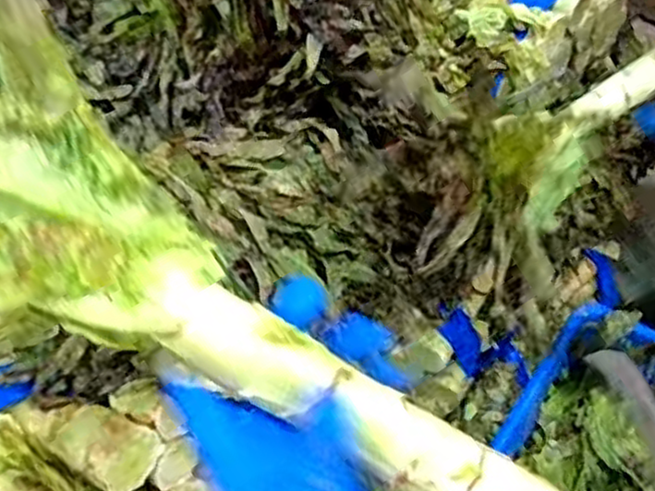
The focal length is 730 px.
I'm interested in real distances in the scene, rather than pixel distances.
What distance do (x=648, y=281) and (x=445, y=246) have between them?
111.3cm

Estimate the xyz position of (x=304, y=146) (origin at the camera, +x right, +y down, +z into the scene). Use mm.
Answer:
(-16, -86, 663)

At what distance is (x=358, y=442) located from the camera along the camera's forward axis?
0.295 metres

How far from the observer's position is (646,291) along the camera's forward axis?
1.477 metres

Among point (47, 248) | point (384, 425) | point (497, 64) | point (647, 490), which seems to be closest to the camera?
point (47, 248)

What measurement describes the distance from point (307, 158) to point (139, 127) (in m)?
0.135

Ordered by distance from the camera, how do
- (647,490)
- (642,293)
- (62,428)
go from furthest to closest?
(642,293) > (647,490) > (62,428)

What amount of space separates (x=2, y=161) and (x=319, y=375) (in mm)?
127

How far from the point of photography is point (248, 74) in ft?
2.181

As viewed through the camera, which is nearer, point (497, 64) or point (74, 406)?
point (74, 406)

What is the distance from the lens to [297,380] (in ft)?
0.944

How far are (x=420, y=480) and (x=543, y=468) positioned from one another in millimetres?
887

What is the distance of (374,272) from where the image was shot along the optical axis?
0.682m

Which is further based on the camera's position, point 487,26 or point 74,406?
point 487,26

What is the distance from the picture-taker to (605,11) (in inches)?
33.97

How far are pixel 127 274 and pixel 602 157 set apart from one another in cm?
81.1

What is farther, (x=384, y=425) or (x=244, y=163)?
(x=244, y=163)

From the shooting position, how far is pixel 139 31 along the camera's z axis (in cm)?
66.4

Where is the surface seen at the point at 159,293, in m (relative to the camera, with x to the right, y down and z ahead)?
(-0.056, 0.018, 0.274)

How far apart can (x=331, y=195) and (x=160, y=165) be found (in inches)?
5.64

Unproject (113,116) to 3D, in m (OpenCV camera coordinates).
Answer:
(-0.166, -0.103, 0.643)

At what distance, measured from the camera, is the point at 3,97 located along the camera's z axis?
25.4cm

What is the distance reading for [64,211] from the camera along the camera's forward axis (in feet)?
0.851
